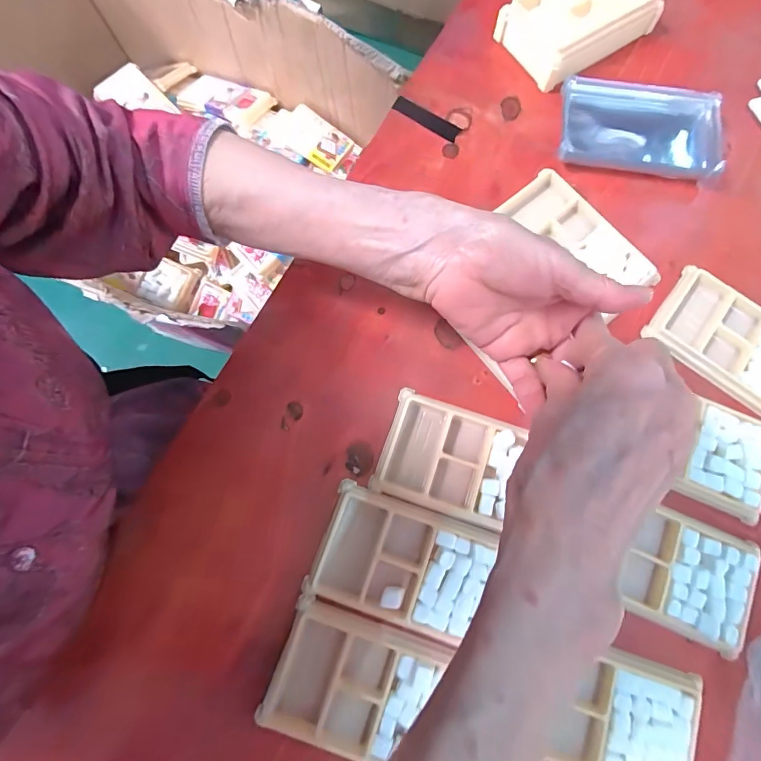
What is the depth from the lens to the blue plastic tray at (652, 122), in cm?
37.4
